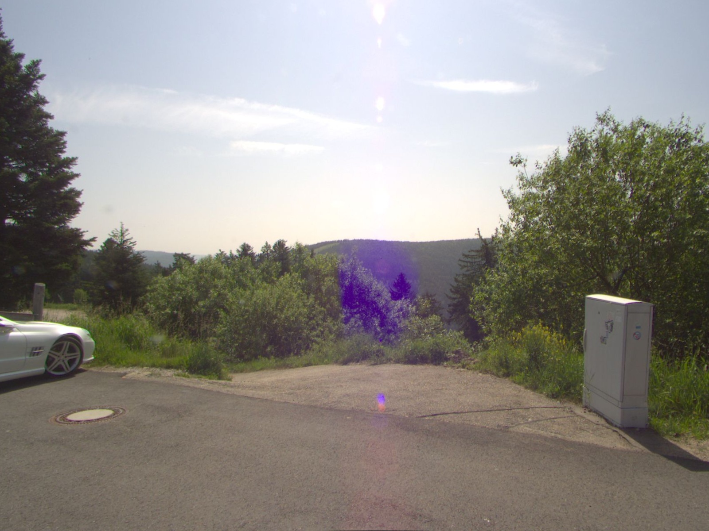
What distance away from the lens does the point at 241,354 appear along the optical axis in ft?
48.9

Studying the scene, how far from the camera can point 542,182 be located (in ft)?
32.5

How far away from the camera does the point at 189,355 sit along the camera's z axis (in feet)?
28.0

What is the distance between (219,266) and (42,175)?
30.2ft

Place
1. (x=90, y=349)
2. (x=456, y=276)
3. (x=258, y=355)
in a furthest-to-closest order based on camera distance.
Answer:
(x=456, y=276) → (x=258, y=355) → (x=90, y=349)

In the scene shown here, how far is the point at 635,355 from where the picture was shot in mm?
4415

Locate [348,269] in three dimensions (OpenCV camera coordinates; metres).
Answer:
(-0.23, 0.16, 18.80)

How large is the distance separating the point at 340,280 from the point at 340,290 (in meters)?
0.45

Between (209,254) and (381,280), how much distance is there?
10455 mm

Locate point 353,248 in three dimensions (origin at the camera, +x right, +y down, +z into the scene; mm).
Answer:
(-6, -708, 19113)

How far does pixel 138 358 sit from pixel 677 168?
11969 millimetres

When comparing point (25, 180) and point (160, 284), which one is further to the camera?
point (160, 284)

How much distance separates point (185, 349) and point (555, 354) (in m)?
7.53

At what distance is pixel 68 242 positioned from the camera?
61.2 ft

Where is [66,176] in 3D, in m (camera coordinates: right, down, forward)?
(-11.24, -3.33, 17.73)

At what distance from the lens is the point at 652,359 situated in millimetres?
4432

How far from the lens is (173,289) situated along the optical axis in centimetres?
2687

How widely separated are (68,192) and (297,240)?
983cm

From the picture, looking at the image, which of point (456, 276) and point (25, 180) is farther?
point (456, 276)

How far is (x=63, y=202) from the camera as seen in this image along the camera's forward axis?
18.0 m

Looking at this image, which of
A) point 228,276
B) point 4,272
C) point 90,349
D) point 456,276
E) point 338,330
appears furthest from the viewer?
point 456,276

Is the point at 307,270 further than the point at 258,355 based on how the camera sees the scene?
Yes

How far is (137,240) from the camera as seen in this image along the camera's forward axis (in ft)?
100
